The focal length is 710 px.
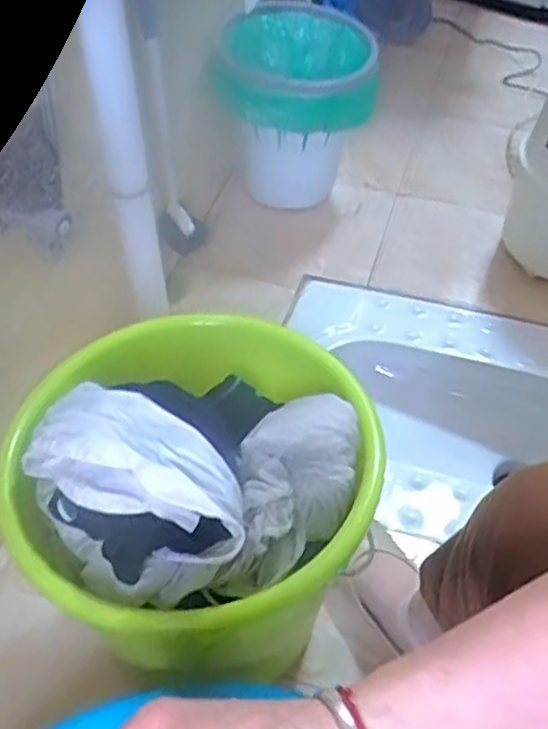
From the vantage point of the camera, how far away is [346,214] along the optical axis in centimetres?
127.8

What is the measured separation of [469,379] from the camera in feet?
3.59

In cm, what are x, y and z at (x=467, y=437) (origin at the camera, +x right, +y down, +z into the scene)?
(30.9, 11.6, 113.1)

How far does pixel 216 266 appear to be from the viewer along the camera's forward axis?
117.6 cm

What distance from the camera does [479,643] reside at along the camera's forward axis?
0.942 feet

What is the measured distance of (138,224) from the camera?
2.933 ft

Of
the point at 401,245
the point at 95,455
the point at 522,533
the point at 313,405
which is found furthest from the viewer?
the point at 401,245

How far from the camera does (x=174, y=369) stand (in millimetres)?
722

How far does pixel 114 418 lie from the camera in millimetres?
550

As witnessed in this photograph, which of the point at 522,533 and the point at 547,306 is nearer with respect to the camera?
the point at 522,533

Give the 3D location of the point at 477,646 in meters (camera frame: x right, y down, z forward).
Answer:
(0.082, 0.114, 0.287)

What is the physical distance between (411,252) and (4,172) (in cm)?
74.1

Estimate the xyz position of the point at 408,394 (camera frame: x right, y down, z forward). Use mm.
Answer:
(217, 48, 1144)

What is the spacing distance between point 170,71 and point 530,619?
1.00 meters

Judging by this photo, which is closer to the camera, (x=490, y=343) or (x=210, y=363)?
(x=210, y=363)

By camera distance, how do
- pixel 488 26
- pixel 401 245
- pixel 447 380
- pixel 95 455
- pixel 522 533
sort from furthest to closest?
pixel 488 26, pixel 401 245, pixel 447 380, pixel 95 455, pixel 522 533

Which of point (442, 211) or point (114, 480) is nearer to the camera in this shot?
point (114, 480)

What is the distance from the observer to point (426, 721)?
0.898 ft

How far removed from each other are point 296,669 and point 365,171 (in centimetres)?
90.7

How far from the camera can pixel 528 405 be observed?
1067 mm

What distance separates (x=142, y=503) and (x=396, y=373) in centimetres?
68.8

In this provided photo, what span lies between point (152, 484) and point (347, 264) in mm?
785

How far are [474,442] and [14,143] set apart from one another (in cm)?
79.8
